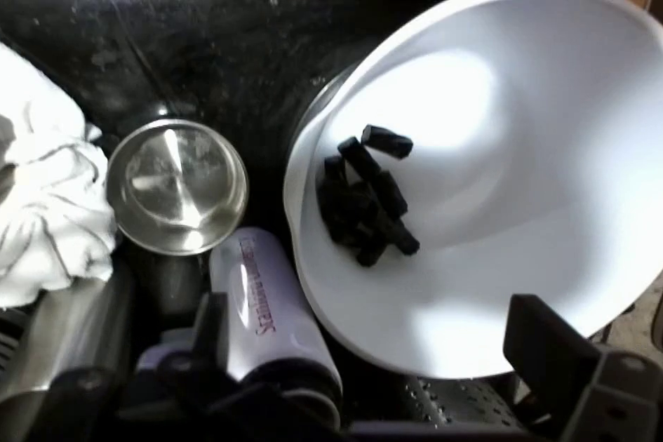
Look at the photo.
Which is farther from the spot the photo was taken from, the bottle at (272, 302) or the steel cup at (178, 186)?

My answer is the steel cup.

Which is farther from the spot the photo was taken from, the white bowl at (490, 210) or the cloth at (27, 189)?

My answer is the white bowl.

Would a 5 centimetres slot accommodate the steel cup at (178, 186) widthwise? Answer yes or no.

No.

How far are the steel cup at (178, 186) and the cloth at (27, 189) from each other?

Close to 12.0 centimetres.

